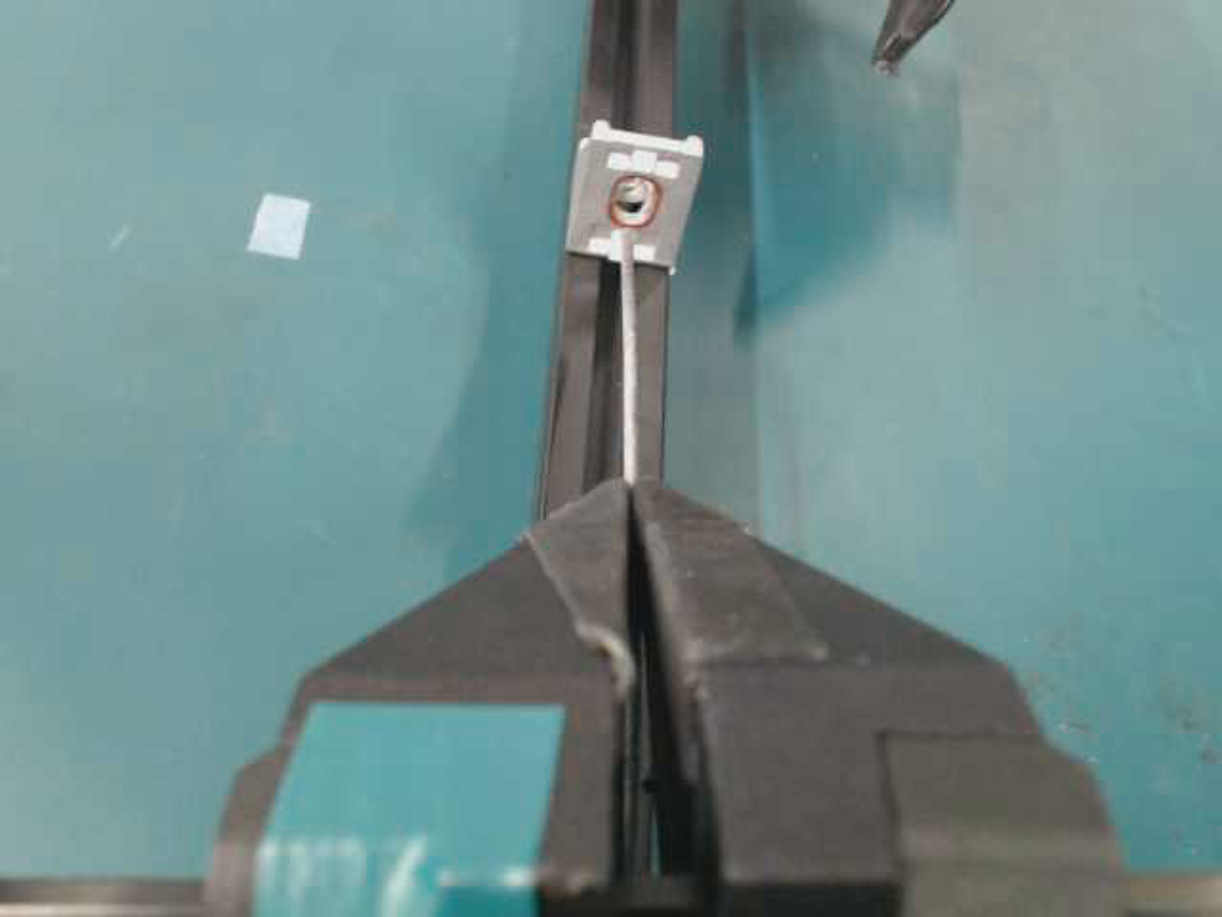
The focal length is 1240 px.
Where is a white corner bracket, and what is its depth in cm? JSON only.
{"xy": [634, 180], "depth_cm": 21.2}
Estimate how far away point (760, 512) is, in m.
0.246
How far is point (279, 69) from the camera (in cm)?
29.4
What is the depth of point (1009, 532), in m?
0.255
